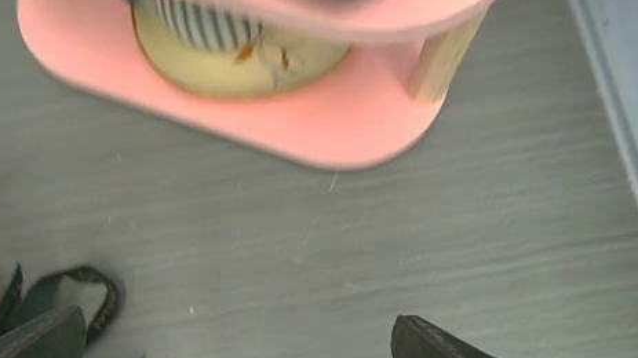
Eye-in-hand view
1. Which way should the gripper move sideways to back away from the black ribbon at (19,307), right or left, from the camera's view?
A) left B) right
B
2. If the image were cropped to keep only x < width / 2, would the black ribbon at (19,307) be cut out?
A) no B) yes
A
